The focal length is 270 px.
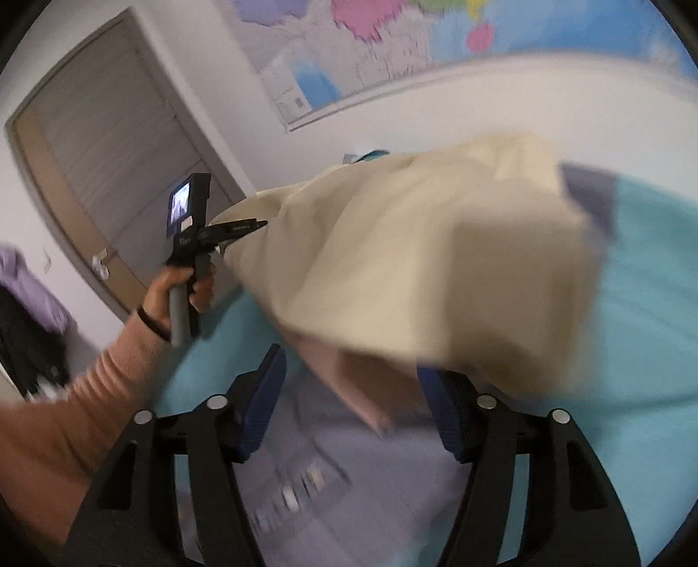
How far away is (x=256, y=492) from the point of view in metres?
0.138

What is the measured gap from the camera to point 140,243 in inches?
38.34

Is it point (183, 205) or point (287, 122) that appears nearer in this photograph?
point (183, 205)

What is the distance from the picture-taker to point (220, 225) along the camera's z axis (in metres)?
0.321

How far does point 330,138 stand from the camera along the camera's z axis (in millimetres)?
461

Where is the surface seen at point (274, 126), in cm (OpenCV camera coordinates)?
(-18.8, -39.8, 58.6)

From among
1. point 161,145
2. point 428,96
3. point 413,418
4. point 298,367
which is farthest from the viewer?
point 161,145

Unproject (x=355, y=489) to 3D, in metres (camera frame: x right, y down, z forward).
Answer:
(0.004, 0.116, 0.121)

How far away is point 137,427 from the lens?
55 millimetres

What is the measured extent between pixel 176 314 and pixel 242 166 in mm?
988

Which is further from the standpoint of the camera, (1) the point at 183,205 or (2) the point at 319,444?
(1) the point at 183,205

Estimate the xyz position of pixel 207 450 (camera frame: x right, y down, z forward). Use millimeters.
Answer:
(-37, 43, 53)

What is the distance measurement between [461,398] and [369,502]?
0.303 feet

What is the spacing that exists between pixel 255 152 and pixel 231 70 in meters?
0.345

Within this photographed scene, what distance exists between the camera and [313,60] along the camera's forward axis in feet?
1.047

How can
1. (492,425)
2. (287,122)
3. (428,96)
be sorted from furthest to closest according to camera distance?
(287,122)
(428,96)
(492,425)

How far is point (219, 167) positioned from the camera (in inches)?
43.31

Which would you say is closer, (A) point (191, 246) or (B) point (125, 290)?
(A) point (191, 246)

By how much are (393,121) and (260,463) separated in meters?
0.407

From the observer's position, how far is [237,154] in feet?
3.281

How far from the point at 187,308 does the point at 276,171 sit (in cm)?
63.2

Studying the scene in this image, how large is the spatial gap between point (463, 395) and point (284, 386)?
0.160 metres

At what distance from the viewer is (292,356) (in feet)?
0.735
